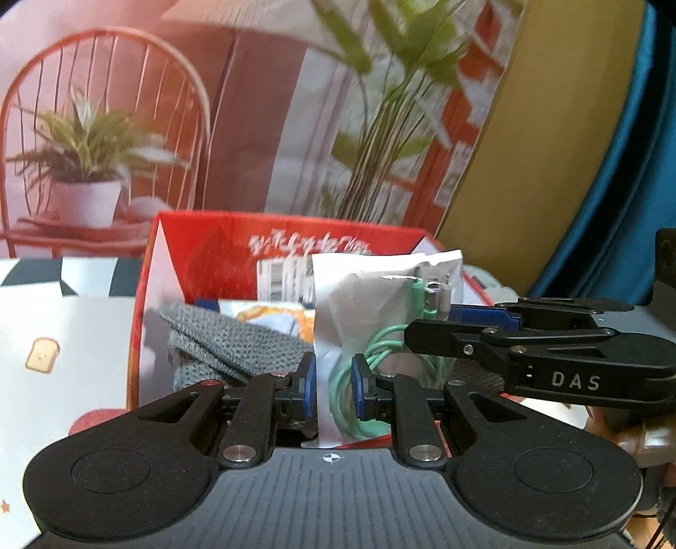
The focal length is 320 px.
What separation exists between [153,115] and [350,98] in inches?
12.12

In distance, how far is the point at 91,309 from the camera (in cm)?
28.3

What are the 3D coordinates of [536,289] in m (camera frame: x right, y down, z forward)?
(0.498, 0.013, 0.651)

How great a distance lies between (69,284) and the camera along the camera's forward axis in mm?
298

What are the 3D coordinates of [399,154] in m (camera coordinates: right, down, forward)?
(0.125, -0.237, 0.536)

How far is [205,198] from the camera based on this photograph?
18.83 inches

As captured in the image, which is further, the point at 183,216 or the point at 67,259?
the point at 67,259

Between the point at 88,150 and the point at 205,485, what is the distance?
523 millimetres

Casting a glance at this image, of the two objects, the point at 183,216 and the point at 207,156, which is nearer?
the point at 183,216

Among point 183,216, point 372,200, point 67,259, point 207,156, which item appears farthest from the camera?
point 372,200

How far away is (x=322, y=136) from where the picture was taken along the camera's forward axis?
0.475m

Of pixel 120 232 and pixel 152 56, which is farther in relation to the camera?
pixel 120 232

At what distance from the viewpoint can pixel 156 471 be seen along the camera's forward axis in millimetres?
48

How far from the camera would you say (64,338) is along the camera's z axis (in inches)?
9.46

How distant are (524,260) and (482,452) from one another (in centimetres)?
78.5

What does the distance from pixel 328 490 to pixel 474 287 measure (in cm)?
29.4

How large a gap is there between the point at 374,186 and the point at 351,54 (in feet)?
0.823

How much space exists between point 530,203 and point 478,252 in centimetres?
18.2

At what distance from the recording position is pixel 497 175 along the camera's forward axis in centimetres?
61.6

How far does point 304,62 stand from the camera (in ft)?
1.266

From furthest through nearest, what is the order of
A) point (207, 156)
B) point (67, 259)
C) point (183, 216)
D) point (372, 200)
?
1. point (372, 200)
2. point (207, 156)
3. point (67, 259)
4. point (183, 216)

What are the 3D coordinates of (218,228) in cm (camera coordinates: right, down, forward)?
(-10.4, -5.1, 27.4)

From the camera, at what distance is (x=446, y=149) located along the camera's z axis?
1.819ft
